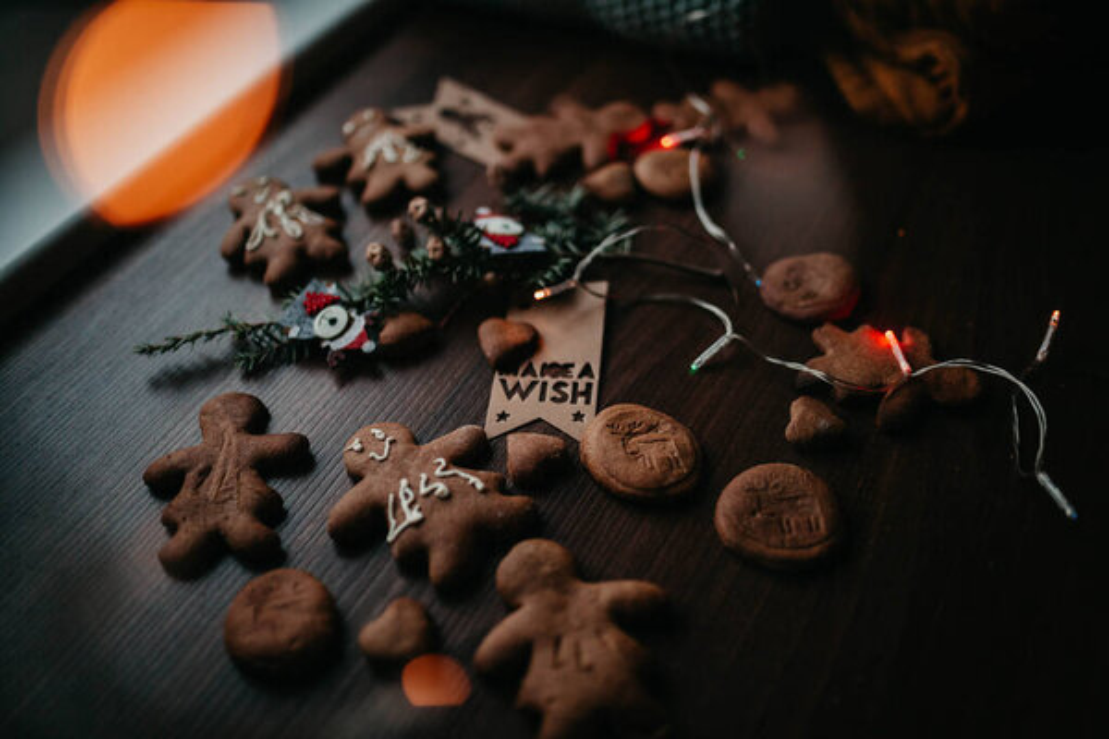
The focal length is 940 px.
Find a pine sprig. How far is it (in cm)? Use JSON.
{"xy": [420, 268], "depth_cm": 44.9}
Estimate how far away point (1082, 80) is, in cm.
49.6
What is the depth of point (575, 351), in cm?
43.9
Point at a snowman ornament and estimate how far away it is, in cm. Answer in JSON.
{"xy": [505, 233], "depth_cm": 45.5}
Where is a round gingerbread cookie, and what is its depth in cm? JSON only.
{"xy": [779, 516], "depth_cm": 37.5}
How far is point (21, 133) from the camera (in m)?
0.525
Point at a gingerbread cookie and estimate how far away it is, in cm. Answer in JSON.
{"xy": [426, 499], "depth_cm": 38.3}
